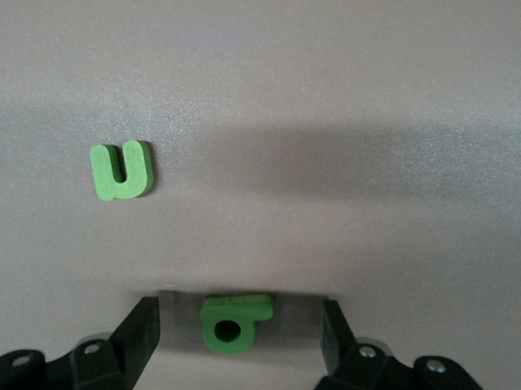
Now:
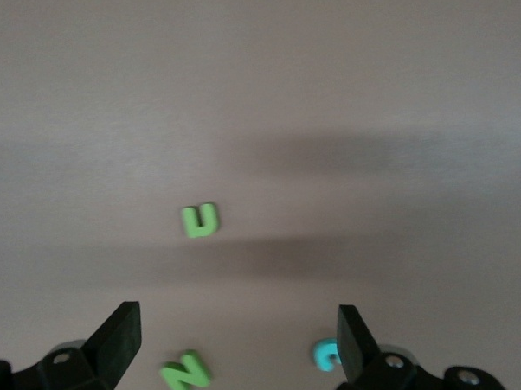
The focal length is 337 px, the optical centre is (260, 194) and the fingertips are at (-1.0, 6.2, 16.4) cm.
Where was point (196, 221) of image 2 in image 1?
[116, 172]
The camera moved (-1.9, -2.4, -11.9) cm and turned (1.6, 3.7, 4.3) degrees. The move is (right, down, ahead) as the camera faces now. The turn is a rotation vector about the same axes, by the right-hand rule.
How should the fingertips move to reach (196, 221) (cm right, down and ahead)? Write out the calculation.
Same point in image 1: (116, 172)
Lens distortion: small
Without the rotation = (116, 172) rotated by (-1.6, -3.7, -4.3) degrees = (89, 193)
Shift in x = 89 - 196 = -107 px
Pixels from centre = 89 - 260 = -171 px
Depth = (focal length · move right - pixels from centre · move ahead) / shift = (337 · (-1.9) - (-171) · (-11.9)) / (-107) = (-640.3 - 2034.9) / (-107) = -2675.2 / (-107) = 25.0 cm
Right of the camera = (x - centre x) · depth / focal length = (196 - 260) · 25.0 / 337 = -4.7 cm
Down from the camera = (y - centre y) · depth / focal length = (221 - 194) · 25.0 / 337 = 2.0 cm
From the fingertips = (right, down, depth) - fingertips = (-4.7, 2.0, 25.0) - (-1.0, 6.2, 16.4) = (-3.7, -4.2, 8.6) cm
Would the fingertips close on that exact spot? no
